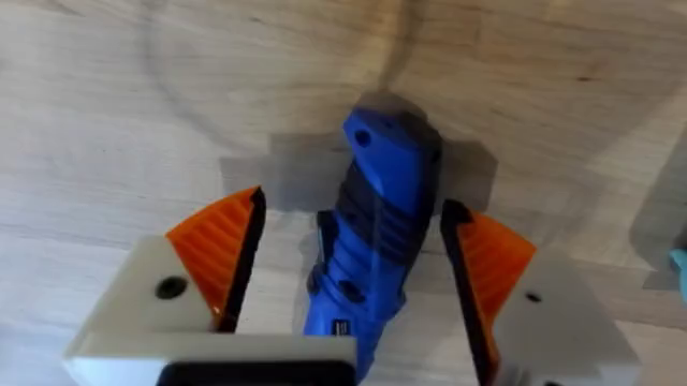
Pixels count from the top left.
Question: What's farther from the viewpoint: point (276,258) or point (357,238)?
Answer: point (276,258)

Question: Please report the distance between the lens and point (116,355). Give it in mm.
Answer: 118

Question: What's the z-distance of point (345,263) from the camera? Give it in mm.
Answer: 194

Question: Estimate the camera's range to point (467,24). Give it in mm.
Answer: 166

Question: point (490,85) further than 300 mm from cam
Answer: No.

